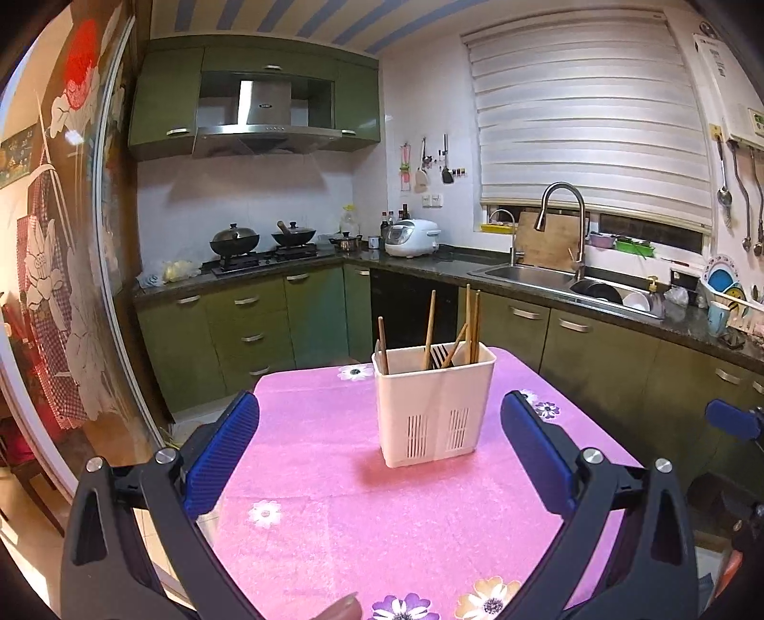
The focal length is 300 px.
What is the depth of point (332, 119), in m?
1.675
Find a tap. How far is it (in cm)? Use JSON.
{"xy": [582, 231], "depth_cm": 102.5}
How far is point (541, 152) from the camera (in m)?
1.234
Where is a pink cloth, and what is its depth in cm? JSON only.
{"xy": [334, 501], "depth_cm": 30.8}
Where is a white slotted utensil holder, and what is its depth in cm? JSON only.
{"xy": [433, 406], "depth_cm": 33.0}
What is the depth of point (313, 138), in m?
1.618
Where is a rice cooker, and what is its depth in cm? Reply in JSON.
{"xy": [412, 238], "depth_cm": 155.9}
